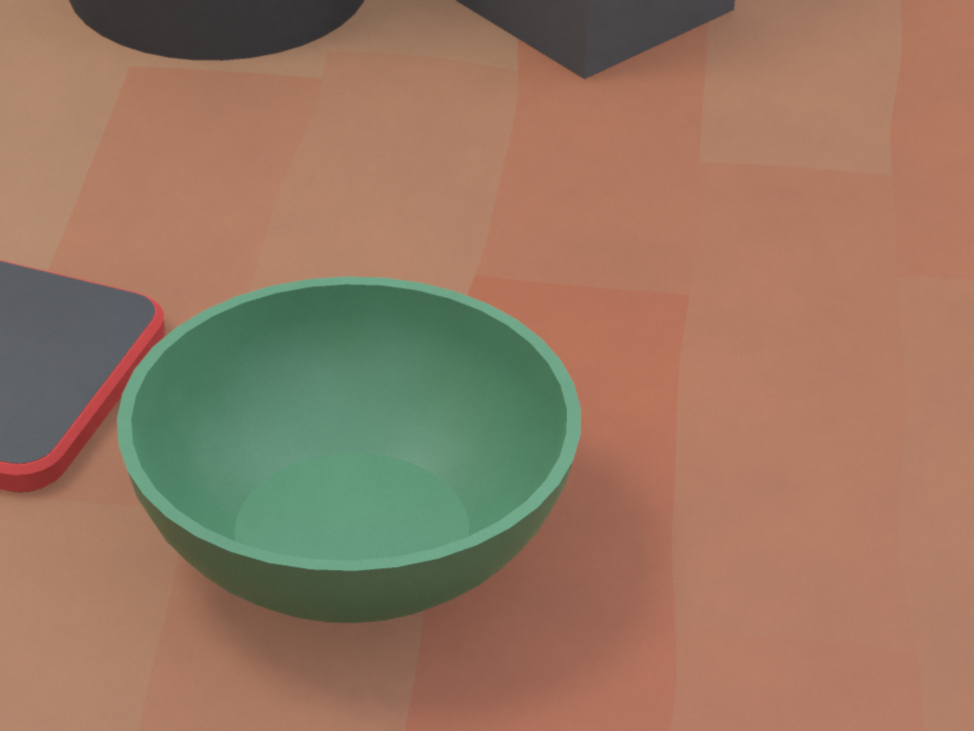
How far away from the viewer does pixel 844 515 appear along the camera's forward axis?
2.009 feet

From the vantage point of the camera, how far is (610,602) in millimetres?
588

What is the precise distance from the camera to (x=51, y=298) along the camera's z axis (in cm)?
65.7

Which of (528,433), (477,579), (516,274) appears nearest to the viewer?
(477,579)

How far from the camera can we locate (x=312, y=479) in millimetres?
613

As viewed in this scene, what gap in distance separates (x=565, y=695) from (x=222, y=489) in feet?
0.307

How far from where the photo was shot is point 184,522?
55.2 centimetres

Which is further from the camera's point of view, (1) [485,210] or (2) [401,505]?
(1) [485,210]

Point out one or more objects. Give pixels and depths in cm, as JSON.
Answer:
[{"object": "bowl", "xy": [349, 444], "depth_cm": 62.1}]

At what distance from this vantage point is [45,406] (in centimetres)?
62.5

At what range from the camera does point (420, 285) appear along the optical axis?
61.6 cm

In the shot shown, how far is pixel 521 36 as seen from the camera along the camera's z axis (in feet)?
2.517

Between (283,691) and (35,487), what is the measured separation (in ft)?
0.279

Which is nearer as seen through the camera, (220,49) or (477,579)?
(477,579)

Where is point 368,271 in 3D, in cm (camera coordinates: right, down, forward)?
(-3.0, -2.3, 68.2)

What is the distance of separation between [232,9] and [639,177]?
4.91 inches

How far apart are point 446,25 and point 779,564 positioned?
9.38 inches

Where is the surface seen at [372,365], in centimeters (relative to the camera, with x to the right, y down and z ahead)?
(-2.6, 0.0, 62.2)
